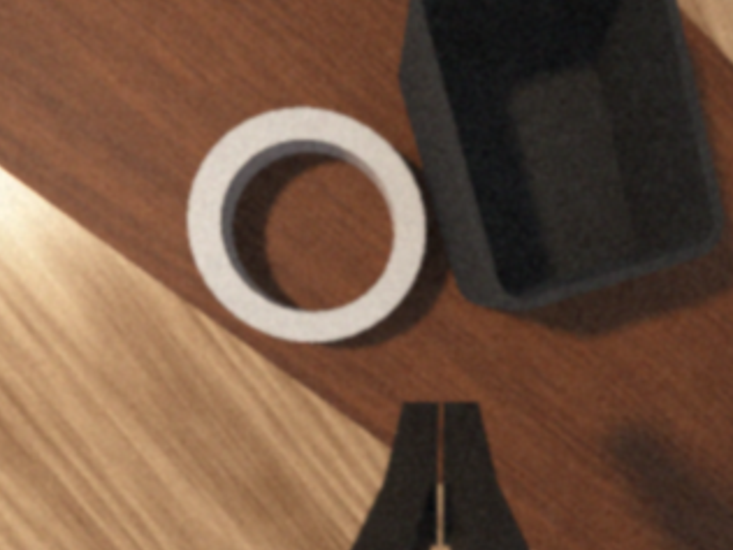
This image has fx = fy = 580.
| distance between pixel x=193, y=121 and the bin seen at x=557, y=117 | 17.4 cm |
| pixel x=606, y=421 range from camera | 29.1 cm |
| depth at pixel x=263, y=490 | 29.2 cm |
